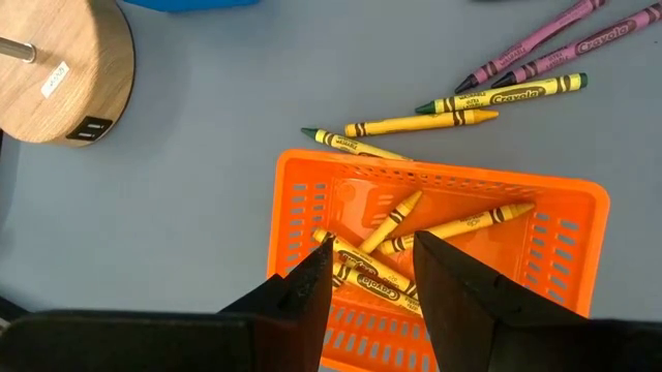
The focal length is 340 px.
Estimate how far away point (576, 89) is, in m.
0.184
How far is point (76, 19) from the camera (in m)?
0.247
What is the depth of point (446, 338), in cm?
7.8
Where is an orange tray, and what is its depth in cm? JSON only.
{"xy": [338, 191], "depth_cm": 23.0}
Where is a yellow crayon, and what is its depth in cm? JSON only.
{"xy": [398, 213], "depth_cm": 20.8}
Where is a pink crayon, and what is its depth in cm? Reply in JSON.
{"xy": [628, 26], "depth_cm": 17.4}
